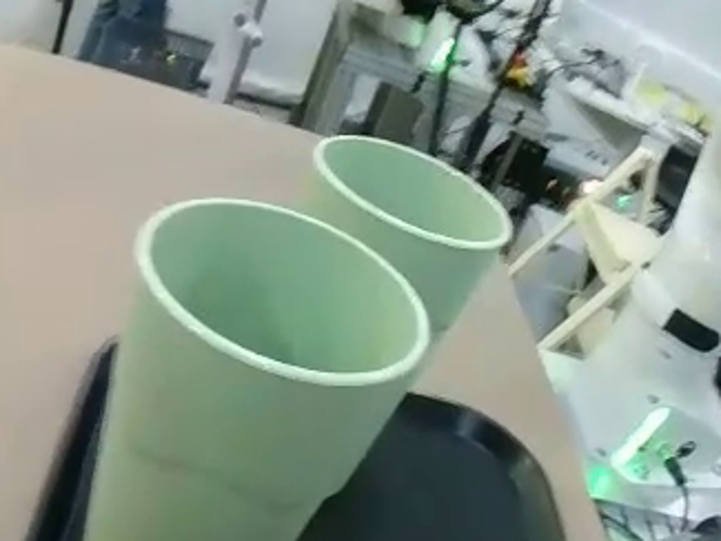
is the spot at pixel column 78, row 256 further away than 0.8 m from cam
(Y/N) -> N
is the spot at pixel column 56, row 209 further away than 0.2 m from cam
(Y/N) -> Y
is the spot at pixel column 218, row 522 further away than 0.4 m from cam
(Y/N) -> N
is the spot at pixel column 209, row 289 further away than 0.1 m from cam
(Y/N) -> Y
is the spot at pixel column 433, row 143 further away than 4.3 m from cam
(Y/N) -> N
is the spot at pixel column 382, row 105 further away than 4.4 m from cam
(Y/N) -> N
